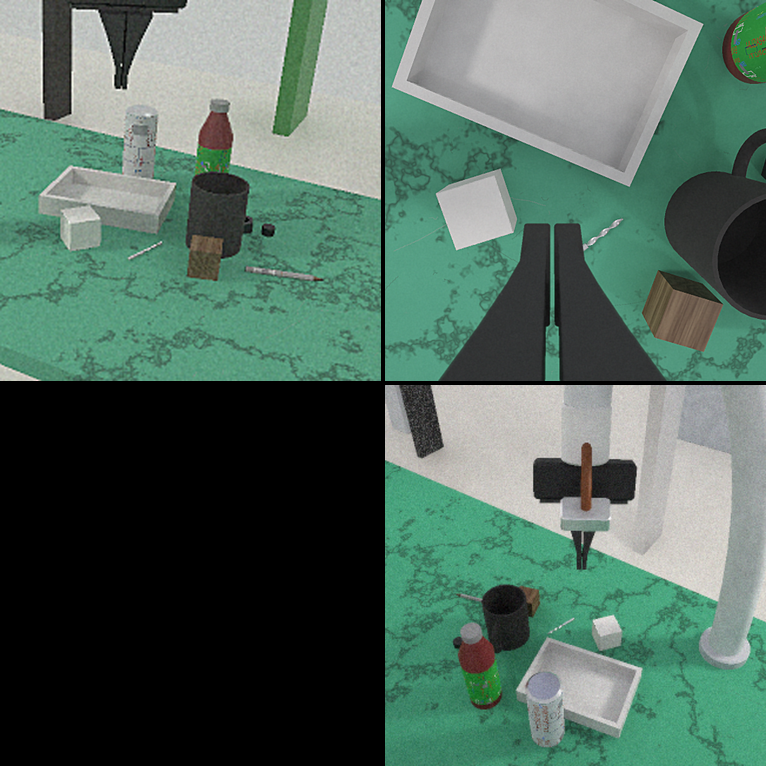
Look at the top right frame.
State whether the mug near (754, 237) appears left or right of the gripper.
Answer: Right
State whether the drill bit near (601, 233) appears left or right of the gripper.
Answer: Right
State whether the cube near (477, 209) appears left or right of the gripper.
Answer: Left
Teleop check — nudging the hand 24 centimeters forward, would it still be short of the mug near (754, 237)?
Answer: No
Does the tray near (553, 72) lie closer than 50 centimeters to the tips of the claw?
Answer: Yes
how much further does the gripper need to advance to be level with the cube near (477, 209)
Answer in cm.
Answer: 15.6 centimeters
